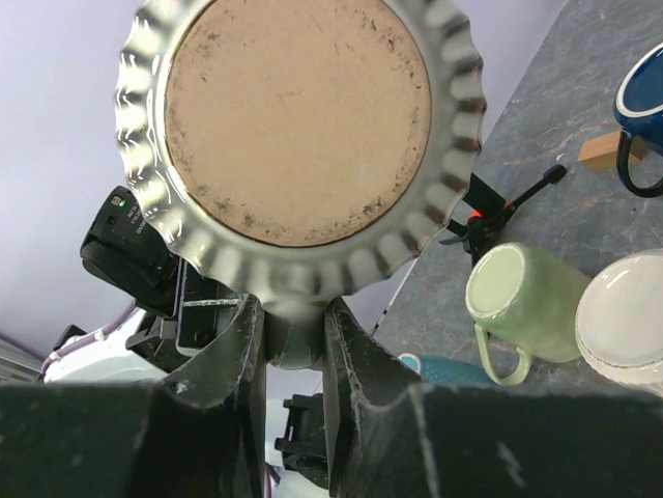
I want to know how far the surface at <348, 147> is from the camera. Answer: 0.101 meters.
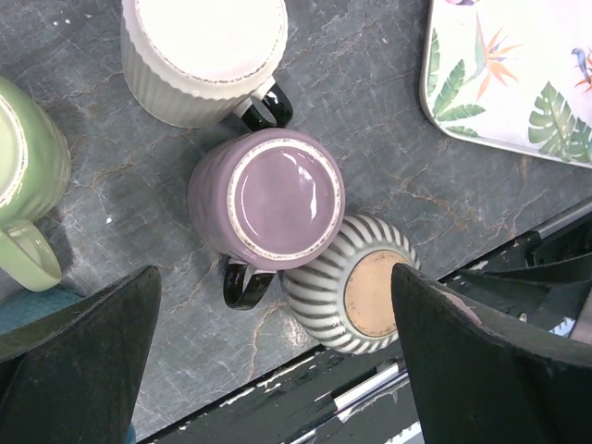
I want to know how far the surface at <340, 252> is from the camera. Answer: 0.265 meters.
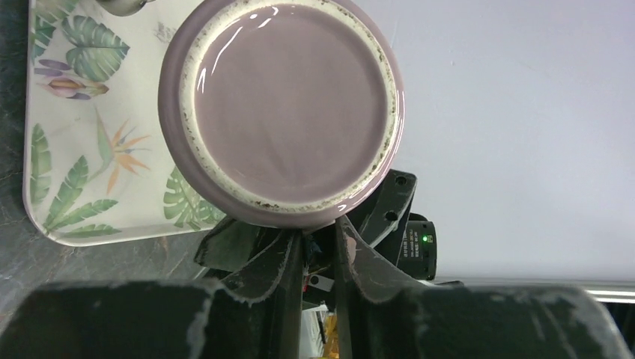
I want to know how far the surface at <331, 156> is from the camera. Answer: 0.106 meters.
